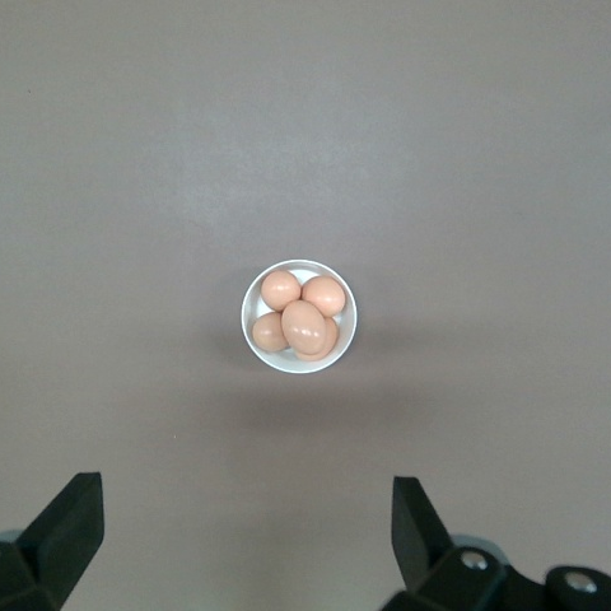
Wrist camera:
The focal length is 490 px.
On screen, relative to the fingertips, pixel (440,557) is lower.
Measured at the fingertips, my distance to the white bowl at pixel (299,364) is 36.2 cm.
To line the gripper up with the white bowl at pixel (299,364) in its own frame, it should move 3.0 cm to the right and 4.3 cm down.
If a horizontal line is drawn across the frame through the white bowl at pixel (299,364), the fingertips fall below it.
